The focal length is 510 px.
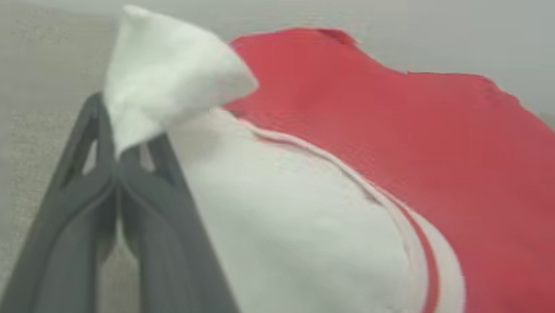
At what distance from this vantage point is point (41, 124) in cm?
28.4

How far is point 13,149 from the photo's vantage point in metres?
0.26

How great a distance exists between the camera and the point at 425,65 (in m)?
0.70

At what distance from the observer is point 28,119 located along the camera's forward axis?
284 millimetres
